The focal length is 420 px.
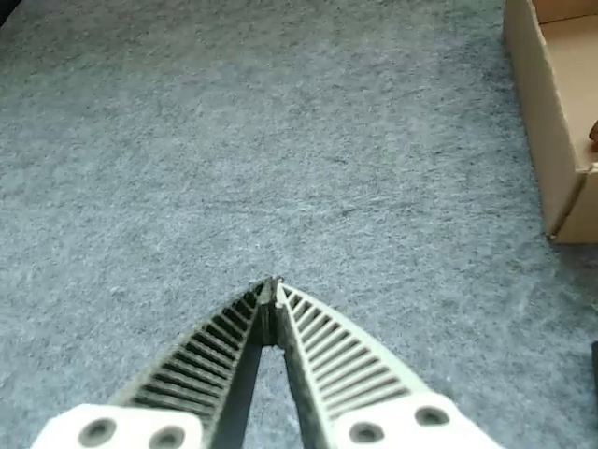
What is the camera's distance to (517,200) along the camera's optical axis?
201 mm

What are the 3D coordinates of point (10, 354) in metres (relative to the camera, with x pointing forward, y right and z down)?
(0.236, -0.162, 0.073)

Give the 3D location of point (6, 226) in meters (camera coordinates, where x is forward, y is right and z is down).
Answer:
(0.294, -0.204, 0.001)

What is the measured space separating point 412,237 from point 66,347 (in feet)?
0.630

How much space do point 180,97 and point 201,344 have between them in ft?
0.838

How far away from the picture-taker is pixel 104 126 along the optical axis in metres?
0.321

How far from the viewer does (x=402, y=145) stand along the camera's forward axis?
235 mm

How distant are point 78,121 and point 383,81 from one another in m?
0.238

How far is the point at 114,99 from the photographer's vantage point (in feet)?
1.100

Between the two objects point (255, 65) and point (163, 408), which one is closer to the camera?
point (163, 408)

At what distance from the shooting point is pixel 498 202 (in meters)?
0.203

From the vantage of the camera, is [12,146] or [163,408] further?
[12,146]

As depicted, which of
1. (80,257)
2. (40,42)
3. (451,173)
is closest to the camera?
(451,173)

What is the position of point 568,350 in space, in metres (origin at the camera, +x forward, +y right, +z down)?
(0.163, 0.104, 0.049)

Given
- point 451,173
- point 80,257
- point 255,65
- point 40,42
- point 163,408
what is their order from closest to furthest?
point 163,408 → point 451,173 → point 80,257 → point 255,65 → point 40,42

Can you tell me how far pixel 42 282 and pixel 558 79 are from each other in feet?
1.041

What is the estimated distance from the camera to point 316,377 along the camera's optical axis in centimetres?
9.1

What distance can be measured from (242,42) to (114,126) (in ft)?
0.383

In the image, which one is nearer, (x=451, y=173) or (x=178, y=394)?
(x=178, y=394)

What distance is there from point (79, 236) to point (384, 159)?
195 millimetres

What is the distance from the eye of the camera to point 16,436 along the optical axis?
209 millimetres

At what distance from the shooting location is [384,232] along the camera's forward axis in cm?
21.1

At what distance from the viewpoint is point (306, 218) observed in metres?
0.228
